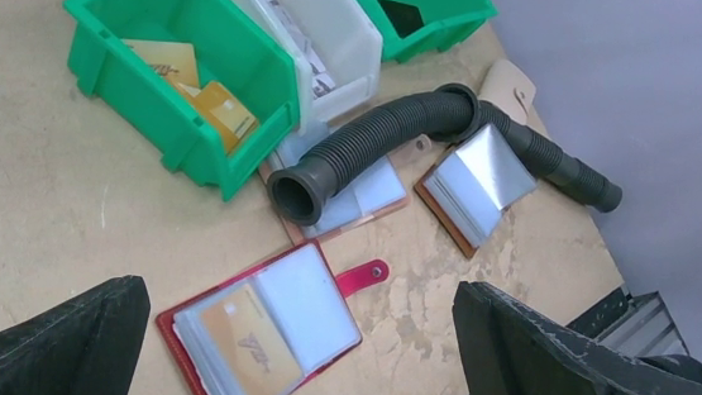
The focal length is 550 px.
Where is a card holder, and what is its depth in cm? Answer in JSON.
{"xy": [302, 303], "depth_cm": 45.8}
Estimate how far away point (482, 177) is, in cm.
64.2
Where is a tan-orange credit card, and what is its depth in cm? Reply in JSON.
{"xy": [251, 344], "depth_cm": 42.1}
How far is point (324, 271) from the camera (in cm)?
47.6
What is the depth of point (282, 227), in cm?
49.7
